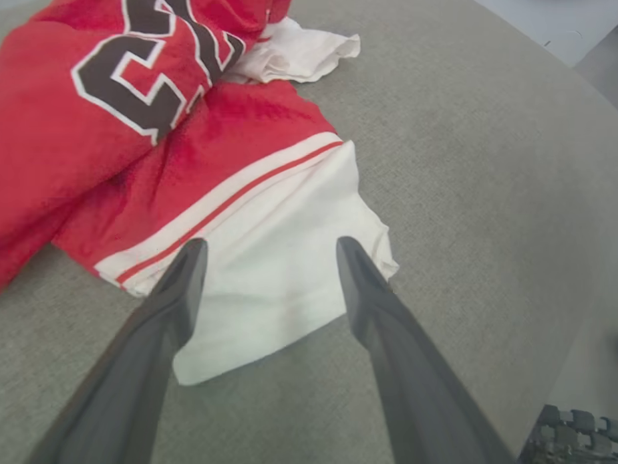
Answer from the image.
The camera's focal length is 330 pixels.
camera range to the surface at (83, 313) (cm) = 14.1
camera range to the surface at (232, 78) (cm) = 21.2
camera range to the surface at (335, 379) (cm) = 16.5
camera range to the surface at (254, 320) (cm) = 15.9
